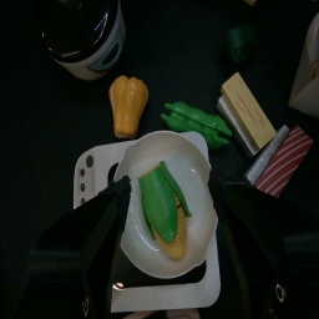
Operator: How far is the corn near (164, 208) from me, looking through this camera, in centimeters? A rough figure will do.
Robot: 22 cm
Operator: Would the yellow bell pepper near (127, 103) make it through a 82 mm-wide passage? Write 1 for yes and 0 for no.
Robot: 1
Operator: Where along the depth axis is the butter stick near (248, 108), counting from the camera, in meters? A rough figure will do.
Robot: 0.24 m
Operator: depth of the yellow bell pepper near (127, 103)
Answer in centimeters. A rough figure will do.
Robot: 26 cm
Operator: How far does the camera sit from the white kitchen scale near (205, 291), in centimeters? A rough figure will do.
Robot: 24 cm
